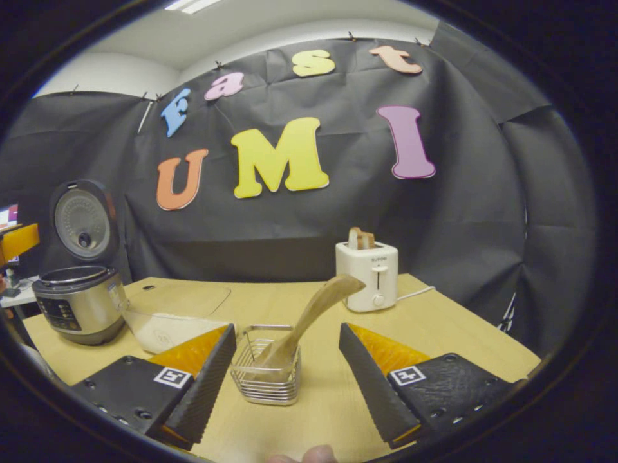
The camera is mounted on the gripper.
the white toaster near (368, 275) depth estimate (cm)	46
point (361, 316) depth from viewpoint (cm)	44
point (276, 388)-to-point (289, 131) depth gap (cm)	52
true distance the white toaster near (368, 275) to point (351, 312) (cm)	11
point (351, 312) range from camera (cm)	47
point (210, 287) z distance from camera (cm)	69
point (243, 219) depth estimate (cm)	73
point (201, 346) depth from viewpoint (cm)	9
